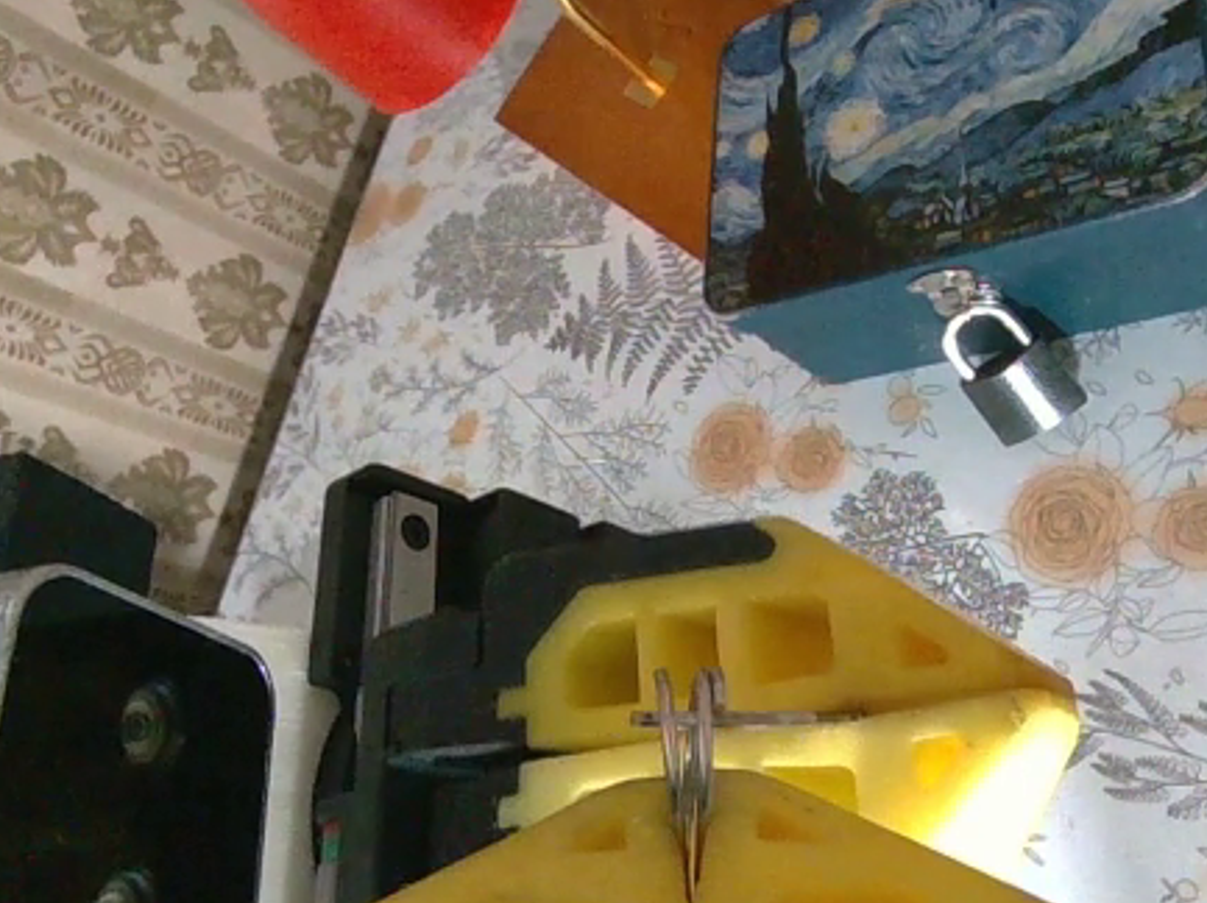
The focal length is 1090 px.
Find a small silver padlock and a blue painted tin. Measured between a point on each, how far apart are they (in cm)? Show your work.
Small silver padlock: at (1021, 391), depth: about 36.0 cm
Blue painted tin: at (1010, 101), depth: about 33.7 cm
Offset across the image: about 9.0 cm
Depth offset = 36.0 - 33.7 = 2.3 cm
Total distance = sqrt(offset across the image^2 + depth offset^2) = sqrt(9.0^2 + 2.3^2) = 9.3 cm
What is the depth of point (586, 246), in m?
0.560
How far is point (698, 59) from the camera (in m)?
0.527
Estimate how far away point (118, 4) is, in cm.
67.4
